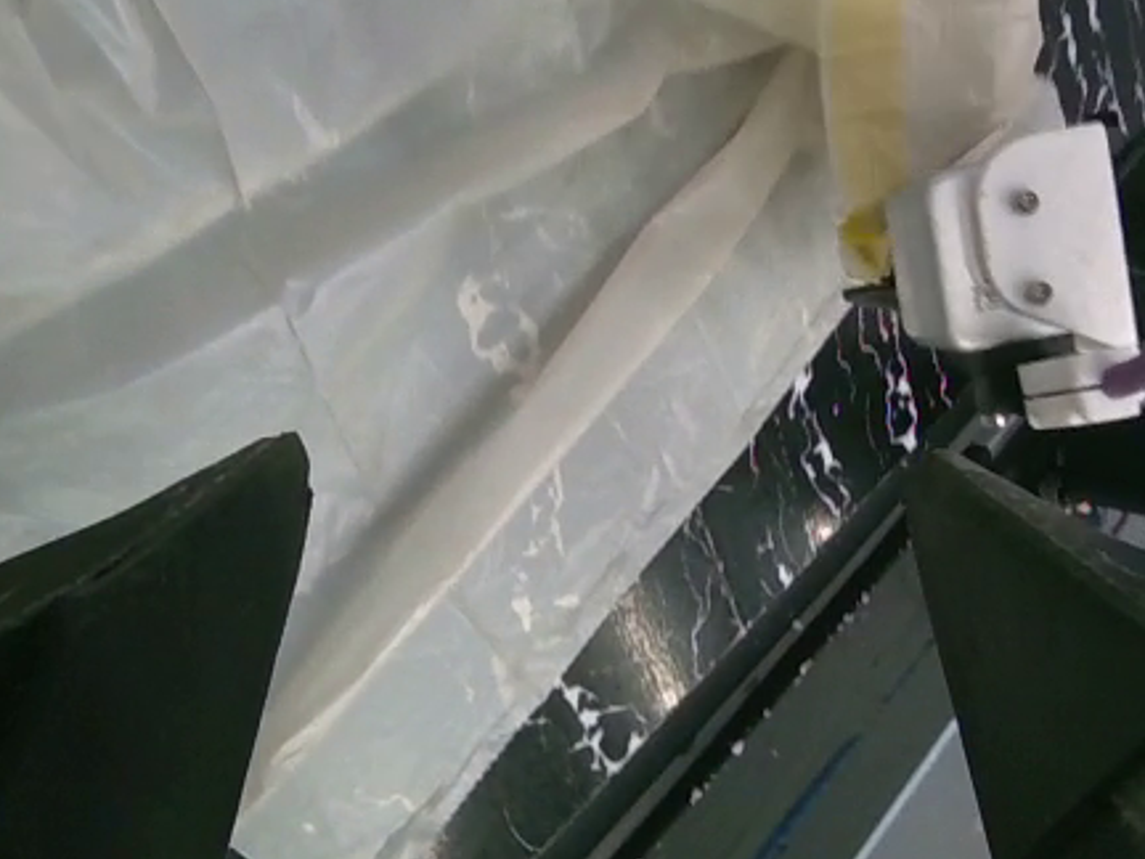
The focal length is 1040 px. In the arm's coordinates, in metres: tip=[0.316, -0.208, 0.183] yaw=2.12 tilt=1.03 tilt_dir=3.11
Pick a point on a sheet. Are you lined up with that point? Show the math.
Sheet: pixel (385, 133)
Where the gripper would land if lowered vertically: (187, 364)
Error right in the picture: about 0.057 m
Error up in the picture: about 0.066 m
Picture right, in the arm's axes = (cos(yaw), sin(yaw)) = (cos(2.12), sin(2.12)) = (-0.522, 0.853)
Picture up, in the arm's axes = (-sin(yaw), cos(yaw)) = (-0.853, -0.522)
Move = error right * picture right + error up * picture up = 0.057 * (-0.522, 0.853) + 0.066 * (-0.853, -0.522) = (-0.086, 0.014) m
Goal = tip + move = (0.316, -0.208) + (-0.086, 0.014) = (0.230, -0.194) m
Distance to move = sqrt((-0.086)^2 + 0.014^2) = 0.087 m
Lined up (within 0.02 m)? 0.087 >= 0.02, so no
